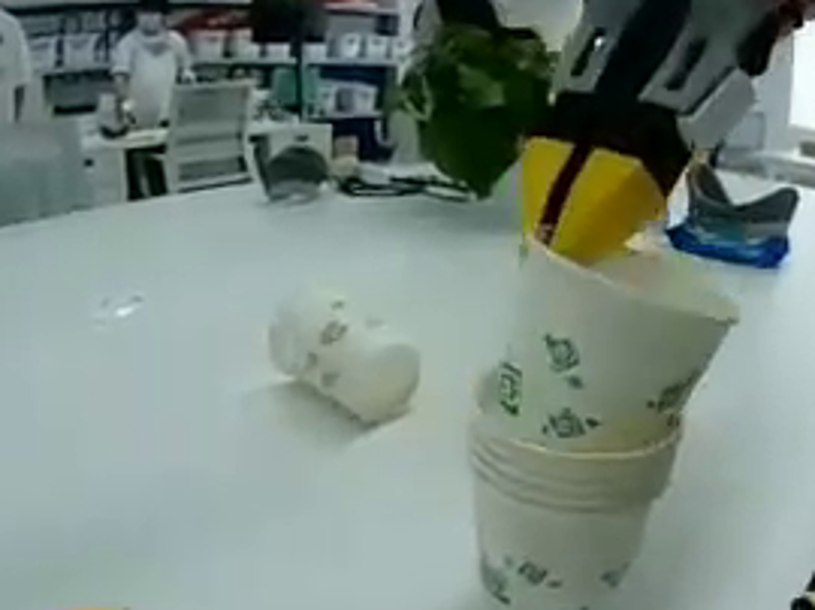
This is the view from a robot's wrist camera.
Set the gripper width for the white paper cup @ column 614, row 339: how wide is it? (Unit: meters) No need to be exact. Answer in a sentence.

The estimated width of the white paper cup @ column 614, row 339 is 0.06 metres.

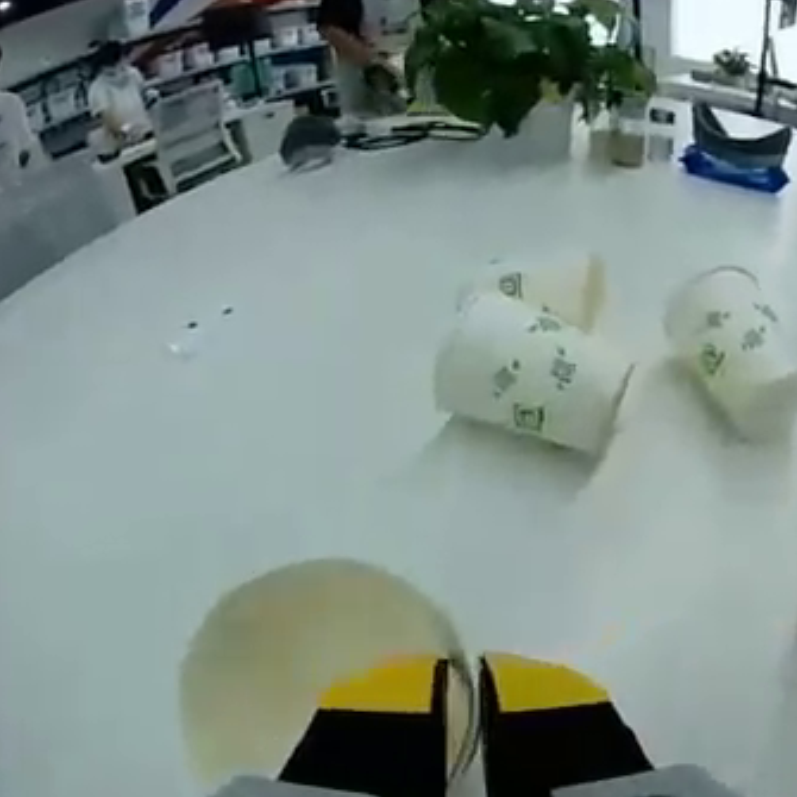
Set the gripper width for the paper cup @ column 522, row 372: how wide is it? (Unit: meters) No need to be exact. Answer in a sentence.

The estimated width of the paper cup @ column 522, row 372 is 0.06 metres.

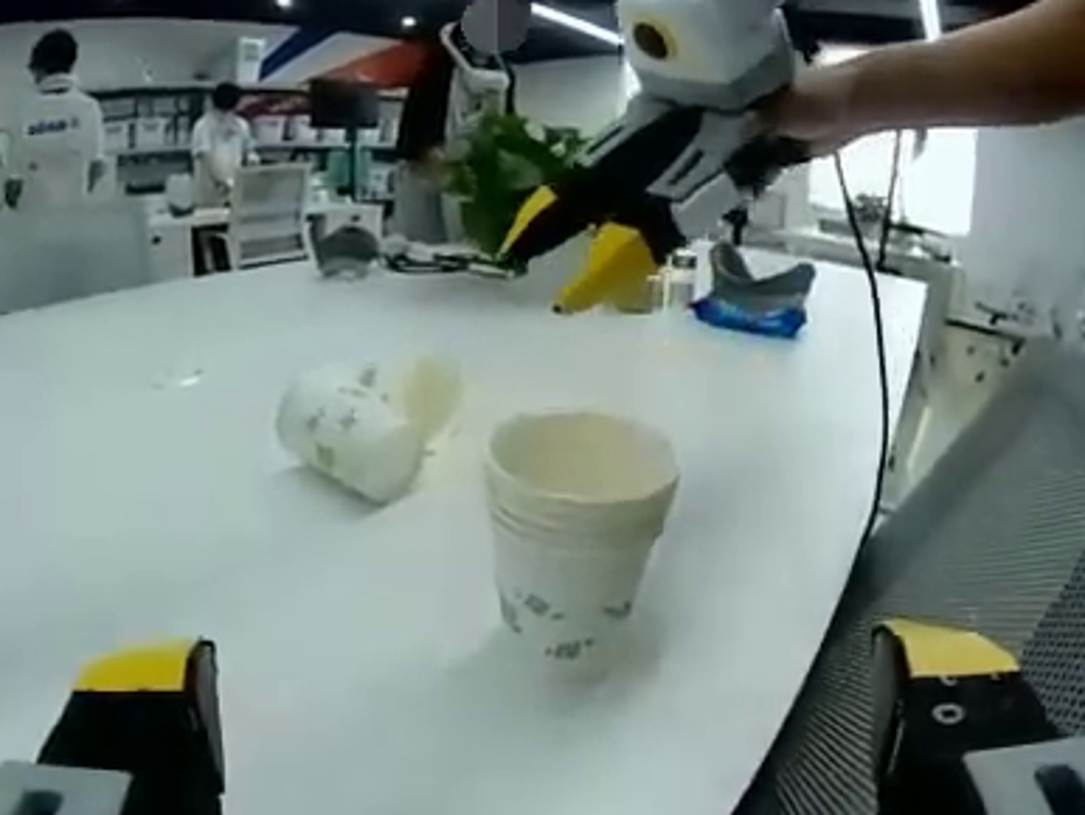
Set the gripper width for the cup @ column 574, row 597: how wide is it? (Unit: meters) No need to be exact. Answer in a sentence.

The estimated width of the cup @ column 574, row 597 is 0.06 metres.

